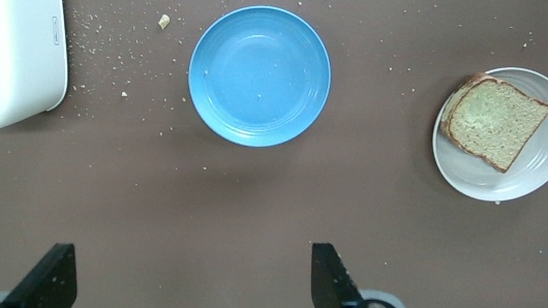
Compare the depth of the toaster near x=22, y=23 and the empty blue plate near x=259, y=75; which is closer to the camera? Use a full sentence.
Answer: Of the toaster near x=22, y=23 and the empty blue plate near x=259, y=75, nearest the camera position is the toaster.
How about the empty blue plate near x=259, y=75, does it exceed 10 cm across?
Answer: Yes
Using depth, how far is the empty blue plate near x=259, y=75 from the toaster near x=22, y=23? A rough figure will do. Use a full sentence.
Answer: A string stretched from the empty blue plate near x=259, y=75 to the toaster near x=22, y=23 would measure 31 cm.
